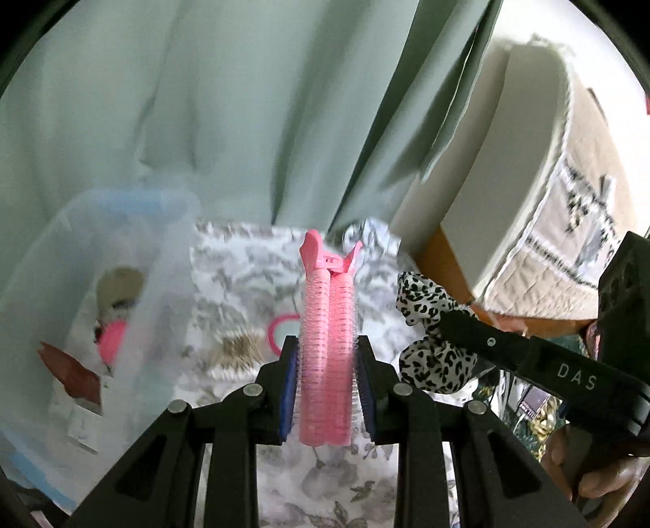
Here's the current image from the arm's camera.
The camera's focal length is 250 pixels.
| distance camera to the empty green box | Not in frame |
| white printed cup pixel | Can't see any white printed cup |
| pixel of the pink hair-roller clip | <327, 345> |
